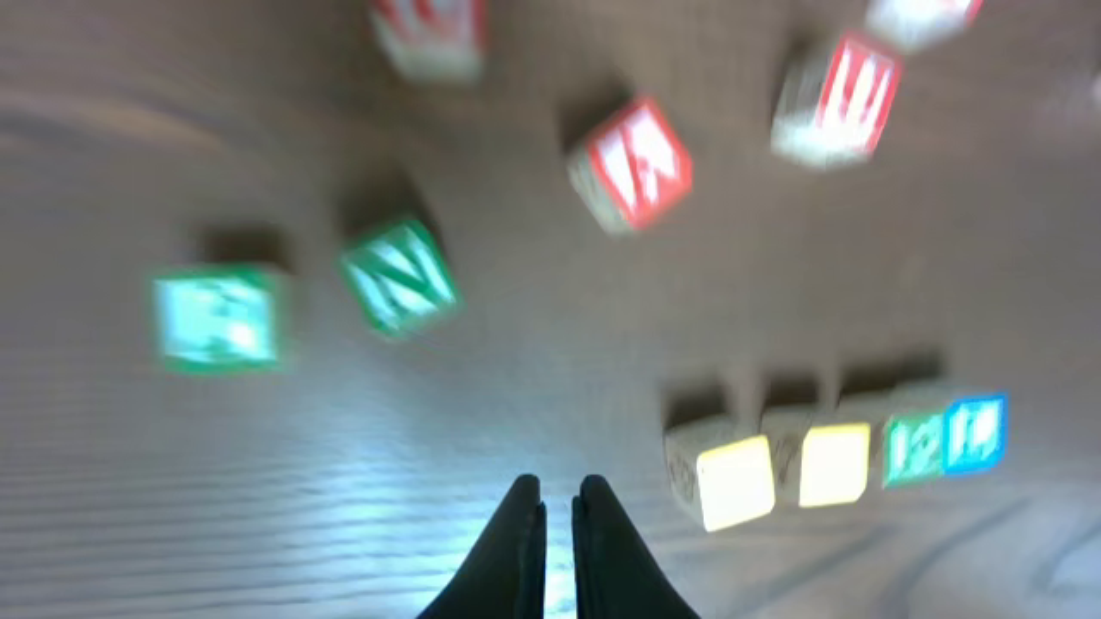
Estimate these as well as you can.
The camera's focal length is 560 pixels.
1. With an aperture of 7 cm, is the gripper wide enough for the green-edged block located at column 396, row 267?
yes
2. In this photo, would you say the green block located at column 916, row 430 is down or up from the green-edged block located at column 396, row 267?
down
3. The green-edged block located at column 396, row 267 is the target. Which way does the yellow-faced cube located at column 835, row 444 have to move in the image to reach it, right or left?
left
